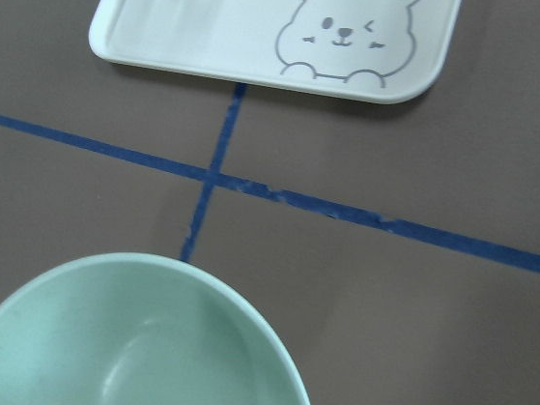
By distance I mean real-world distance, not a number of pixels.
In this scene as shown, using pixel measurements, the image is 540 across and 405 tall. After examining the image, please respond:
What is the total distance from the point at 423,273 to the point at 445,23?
0.164 metres

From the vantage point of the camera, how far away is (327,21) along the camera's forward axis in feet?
1.069

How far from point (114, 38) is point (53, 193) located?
0.149 m

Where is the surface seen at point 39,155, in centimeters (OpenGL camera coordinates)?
(-21.0, 4.3, -40.9)

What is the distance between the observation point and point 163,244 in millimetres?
336

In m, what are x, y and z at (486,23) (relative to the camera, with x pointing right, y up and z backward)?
(0.138, 0.114, -0.284)

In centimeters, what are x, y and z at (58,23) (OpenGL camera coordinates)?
(-20.9, 17.7, -44.3)

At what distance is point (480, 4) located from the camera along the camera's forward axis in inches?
11.34

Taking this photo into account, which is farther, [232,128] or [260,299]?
[232,128]

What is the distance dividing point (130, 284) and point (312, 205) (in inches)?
5.92

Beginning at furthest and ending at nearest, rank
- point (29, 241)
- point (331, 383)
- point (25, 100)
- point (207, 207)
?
point (25, 100) > point (29, 241) > point (207, 207) > point (331, 383)

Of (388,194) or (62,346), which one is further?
(388,194)

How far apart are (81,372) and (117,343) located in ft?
0.059

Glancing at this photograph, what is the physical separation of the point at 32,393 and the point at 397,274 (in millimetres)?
196

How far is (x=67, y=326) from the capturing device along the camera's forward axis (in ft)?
0.594

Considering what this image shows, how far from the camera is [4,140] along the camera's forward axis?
0.431 m

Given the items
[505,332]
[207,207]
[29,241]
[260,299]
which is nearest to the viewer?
[505,332]

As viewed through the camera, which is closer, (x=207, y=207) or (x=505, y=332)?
(x=505, y=332)

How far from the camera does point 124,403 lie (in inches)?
7.42

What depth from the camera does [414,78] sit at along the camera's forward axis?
29.1 centimetres

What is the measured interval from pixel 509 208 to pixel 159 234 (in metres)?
0.237

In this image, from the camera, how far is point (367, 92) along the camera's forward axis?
0.299 meters

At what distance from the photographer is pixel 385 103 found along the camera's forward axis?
0.291 m
